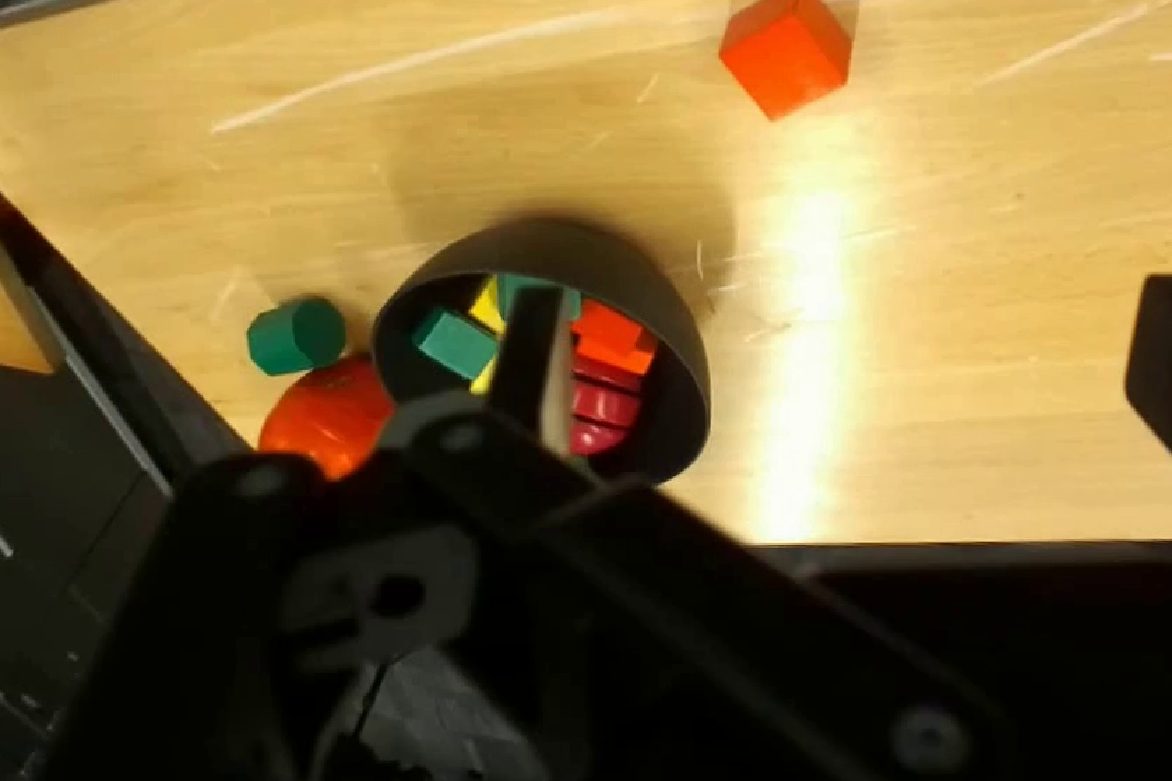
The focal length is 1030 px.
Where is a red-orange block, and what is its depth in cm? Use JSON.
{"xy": [785, 52], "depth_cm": 38.9}
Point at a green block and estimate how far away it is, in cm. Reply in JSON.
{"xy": [296, 334], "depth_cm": 57.4}
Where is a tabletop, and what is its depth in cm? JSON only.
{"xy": [1081, 144], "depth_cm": 42.1}
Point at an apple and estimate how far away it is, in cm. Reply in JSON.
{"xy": [326, 411], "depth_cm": 59.2}
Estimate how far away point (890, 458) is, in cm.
58.2
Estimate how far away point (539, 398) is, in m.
0.12
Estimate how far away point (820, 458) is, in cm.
59.7
